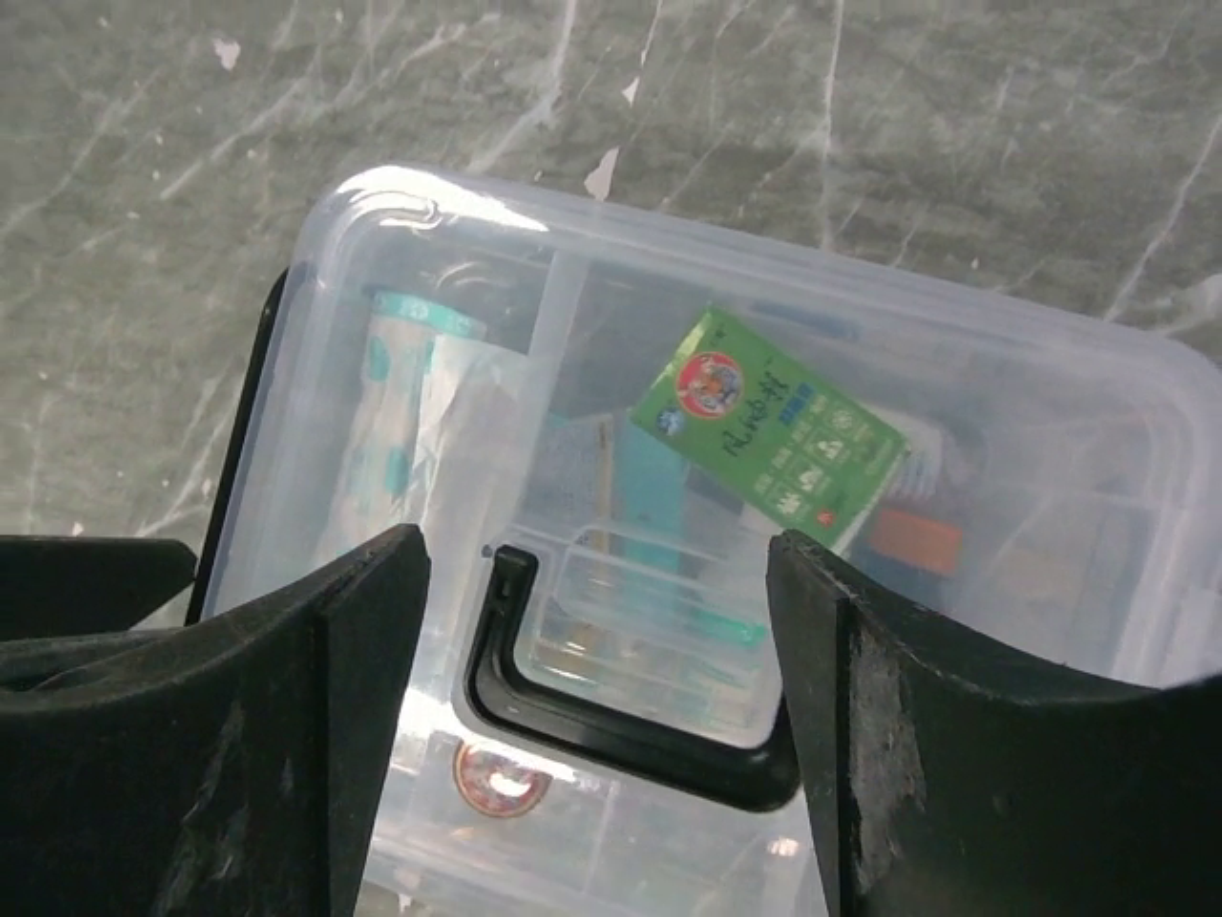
Measured in 3D, the distance from the green packet at pixel (x=736, y=405) to the lid at pixel (x=478, y=333) is 63 millimetres.
A gripper closing on the green packet needs an opening of about 32 millimetres.
The span of the green packet along its longest direction is 56 millimetres.
